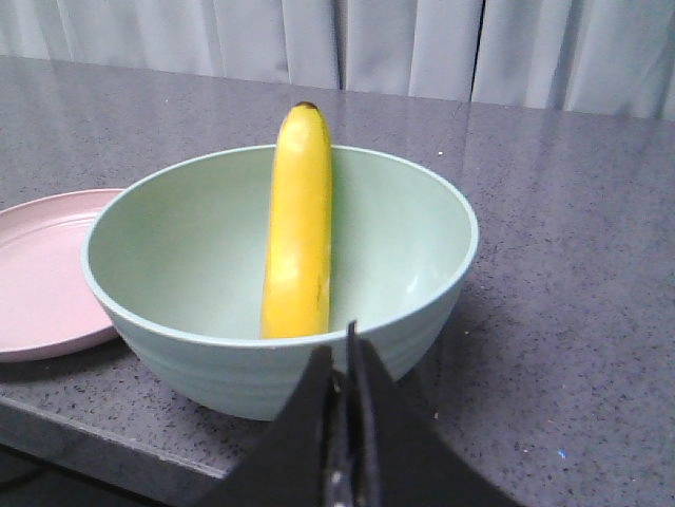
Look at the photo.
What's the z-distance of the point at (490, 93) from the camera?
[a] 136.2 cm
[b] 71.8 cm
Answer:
[b] 71.8 cm
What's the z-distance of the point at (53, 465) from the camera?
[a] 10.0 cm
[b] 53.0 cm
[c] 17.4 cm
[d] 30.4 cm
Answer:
[d] 30.4 cm
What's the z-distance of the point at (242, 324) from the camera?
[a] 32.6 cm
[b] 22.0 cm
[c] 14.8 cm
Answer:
[a] 32.6 cm
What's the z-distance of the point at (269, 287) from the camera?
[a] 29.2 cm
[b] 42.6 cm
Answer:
[a] 29.2 cm
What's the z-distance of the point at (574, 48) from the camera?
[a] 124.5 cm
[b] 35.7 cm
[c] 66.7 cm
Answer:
[c] 66.7 cm
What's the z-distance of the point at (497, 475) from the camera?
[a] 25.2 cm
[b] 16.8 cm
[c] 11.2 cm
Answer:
[a] 25.2 cm
